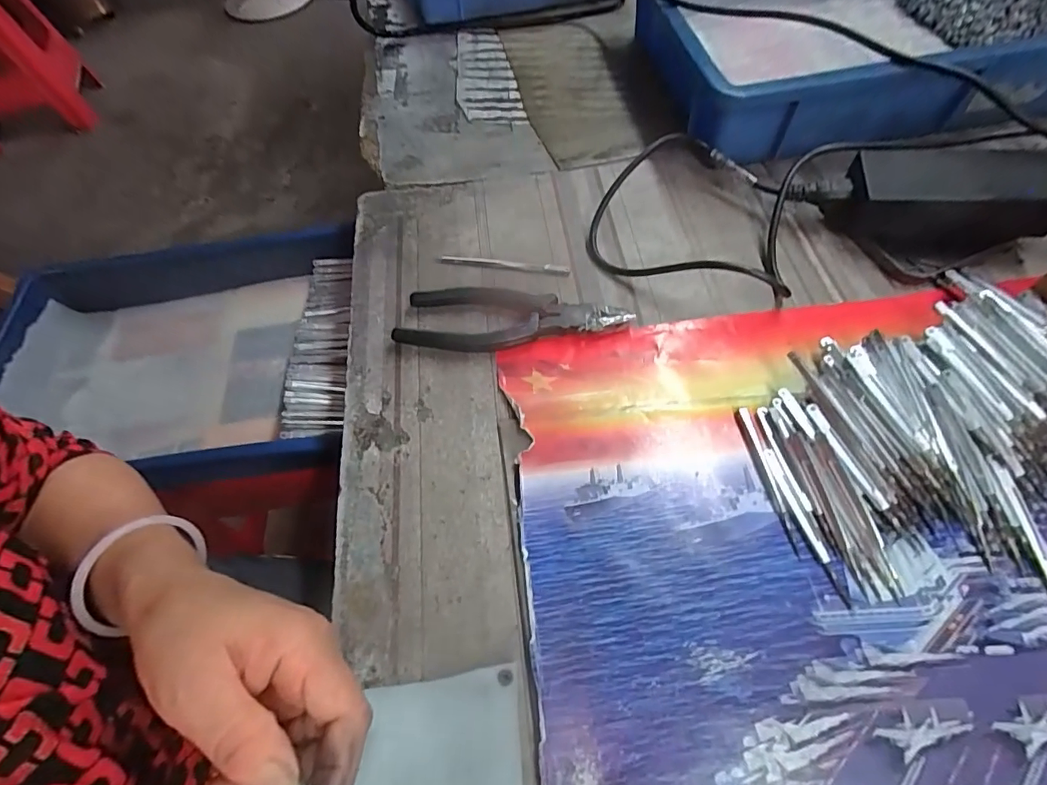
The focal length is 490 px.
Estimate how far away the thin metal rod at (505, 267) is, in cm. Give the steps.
Opposite edges: (438, 258), (570, 272)
Real size across the view ≈ 10.7 cm
Apparent size = √((570 − 438)² + (272 − 258)²) = 133 px
Distance from the camera = focal length × real size / apparent size = 490 × 10.7 / 133 = 39.4 cm
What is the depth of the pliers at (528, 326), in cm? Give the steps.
Opposite edges: (409, 305), (635, 315)
Real size across the view ≈ 16.5 cm
Apparent size = √((635 − 409)² + (315 − 305)²) = 226 px
Distance from the camera = focal length × real size / apparent size = 490 × 16.5 / 226 = 35.8 cm
